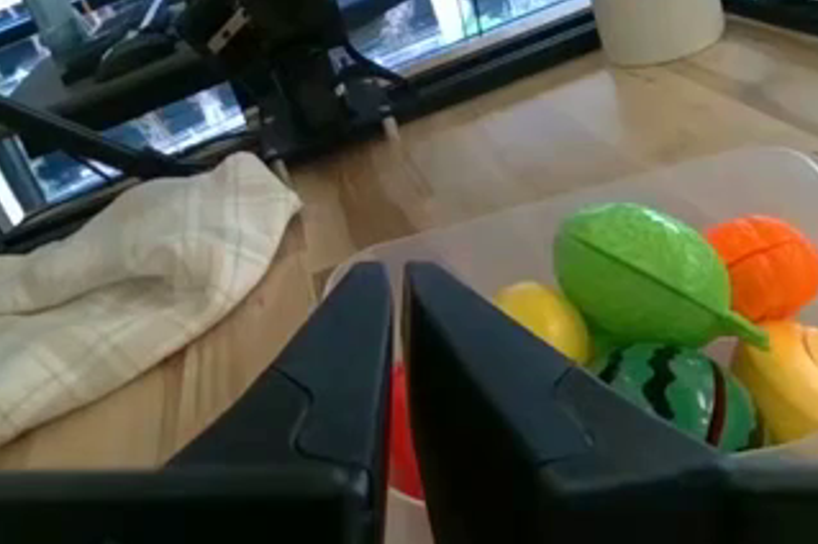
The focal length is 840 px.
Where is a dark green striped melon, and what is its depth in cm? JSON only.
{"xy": [670, 378], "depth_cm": 26.9}
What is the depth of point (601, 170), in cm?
56.4
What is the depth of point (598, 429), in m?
0.064
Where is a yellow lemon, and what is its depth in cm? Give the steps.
Location: (544, 309)
Edge pixels: (506, 288), (589, 343)
Size in the image = √((589 − 506)² + (343 − 288)²) = 100 px
Actual size ≈ 3.5 cm
Depth = focal length × actual size ÷ size in the image = 840 × 3.5 ÷ 100 = 29.4 cm
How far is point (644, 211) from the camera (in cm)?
31.1
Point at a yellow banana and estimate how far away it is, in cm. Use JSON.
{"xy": [801, 396], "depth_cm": 26.8}
